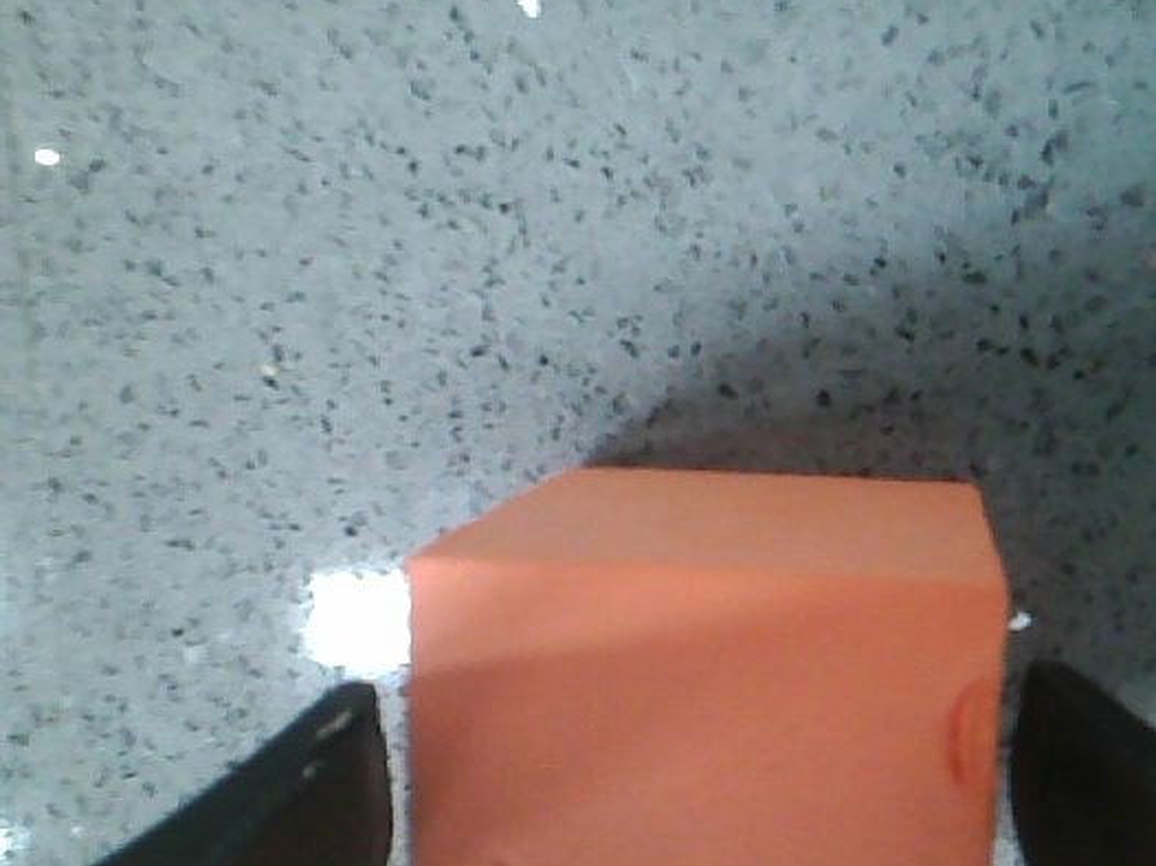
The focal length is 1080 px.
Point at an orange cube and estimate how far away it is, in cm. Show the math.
Location: (706, 693)
Opposite edges: (414, 741), (994, 741)
Apparent size = 994 - 414 = 580 px
Physical size ≈ 6.0 cm
Depth = focal length × physical size / apparent size = 1080 × 6.0 / 580 = 11.2 cm
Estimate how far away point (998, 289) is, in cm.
15.6
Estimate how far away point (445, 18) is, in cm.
16.5
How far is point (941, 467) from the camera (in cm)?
16.1
